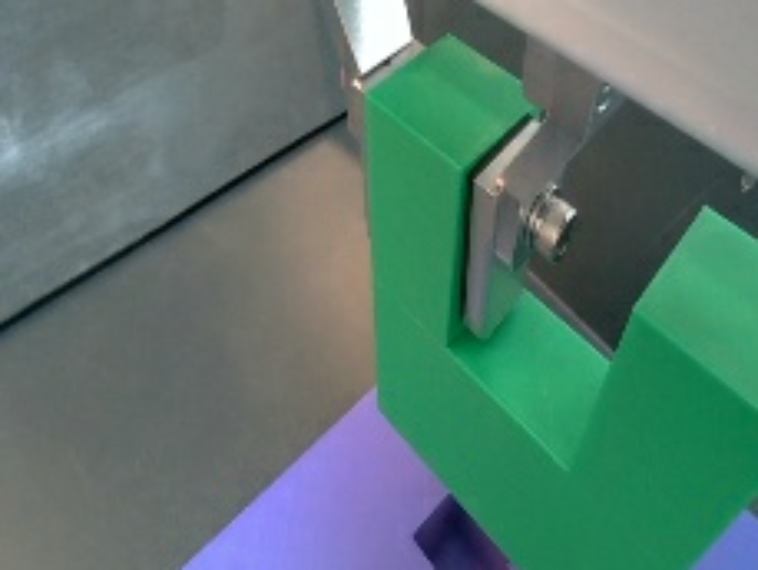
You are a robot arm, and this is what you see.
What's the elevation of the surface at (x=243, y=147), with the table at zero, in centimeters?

around 1.5 cm

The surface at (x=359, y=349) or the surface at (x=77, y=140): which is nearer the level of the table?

the surface at (x=359, y=349)

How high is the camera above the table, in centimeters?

around 29.0 cm

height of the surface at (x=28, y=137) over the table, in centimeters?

around 6.1 cm

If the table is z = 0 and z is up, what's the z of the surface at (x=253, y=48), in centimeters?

around 5.2 cm

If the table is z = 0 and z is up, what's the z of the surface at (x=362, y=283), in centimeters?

around 0.0 cm

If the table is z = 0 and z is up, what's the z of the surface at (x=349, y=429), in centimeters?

around 5.3 cm

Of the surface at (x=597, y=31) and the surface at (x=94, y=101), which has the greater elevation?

the surface at (x=597, y=31)

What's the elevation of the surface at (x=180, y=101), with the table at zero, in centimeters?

around 4.7 cm

